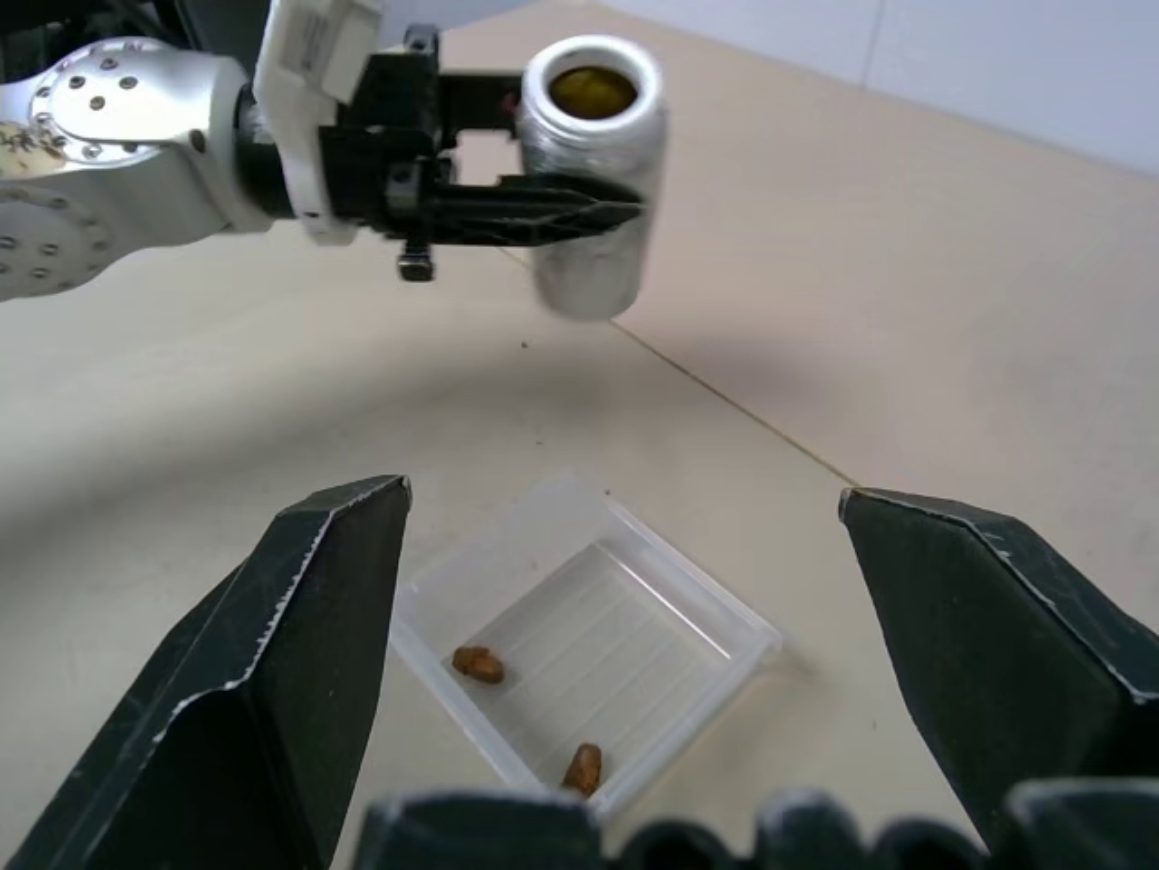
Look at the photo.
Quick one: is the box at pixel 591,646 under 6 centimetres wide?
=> No
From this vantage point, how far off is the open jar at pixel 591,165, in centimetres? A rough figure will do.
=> Estimated at 23 centimetres.
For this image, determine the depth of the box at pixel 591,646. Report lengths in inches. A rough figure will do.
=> Approximately 10 inches.
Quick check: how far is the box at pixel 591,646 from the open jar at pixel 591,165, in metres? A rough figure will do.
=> Straight line: 0.17 metres.
